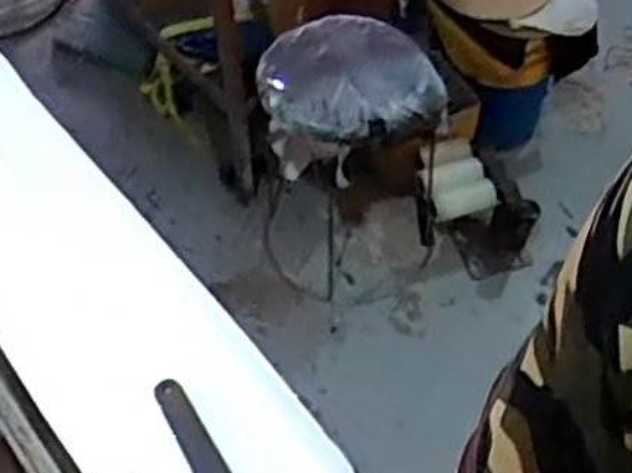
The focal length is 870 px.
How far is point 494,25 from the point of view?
5.284ft

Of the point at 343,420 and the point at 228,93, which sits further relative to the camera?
the point at 228,93

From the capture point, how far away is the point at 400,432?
1540 mm

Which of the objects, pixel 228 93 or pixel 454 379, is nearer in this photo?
pixel 454 379

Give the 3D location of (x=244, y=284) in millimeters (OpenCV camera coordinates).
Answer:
(-149, 100, 1837)

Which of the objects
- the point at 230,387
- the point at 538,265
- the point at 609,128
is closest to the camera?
the point at 230,387

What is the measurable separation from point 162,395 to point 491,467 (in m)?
0.41

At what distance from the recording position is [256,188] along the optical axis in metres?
1.86

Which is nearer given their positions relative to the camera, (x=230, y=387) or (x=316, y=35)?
(x=230, y=387)

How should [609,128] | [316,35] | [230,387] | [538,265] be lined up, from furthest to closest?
[609,128], [538,265], [316,35], [230,387]

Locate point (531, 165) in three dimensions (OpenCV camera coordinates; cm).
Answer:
(45.5, -15.1, 183.5)

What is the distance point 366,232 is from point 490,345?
343 mm

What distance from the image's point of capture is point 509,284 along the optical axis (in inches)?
66.14

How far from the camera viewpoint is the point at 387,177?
1751mm

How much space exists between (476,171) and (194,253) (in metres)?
0.61

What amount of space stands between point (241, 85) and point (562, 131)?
0.69 meters

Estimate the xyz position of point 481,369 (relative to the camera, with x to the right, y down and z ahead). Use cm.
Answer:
(30.5, 24.5, 160.3)

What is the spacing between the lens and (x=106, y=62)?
2.10 meters

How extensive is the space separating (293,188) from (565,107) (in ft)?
2.21

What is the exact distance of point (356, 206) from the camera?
1813 mm

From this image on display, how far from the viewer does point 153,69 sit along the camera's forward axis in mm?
1790

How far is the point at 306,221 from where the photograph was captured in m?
1.84

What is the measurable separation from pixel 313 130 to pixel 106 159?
673mm
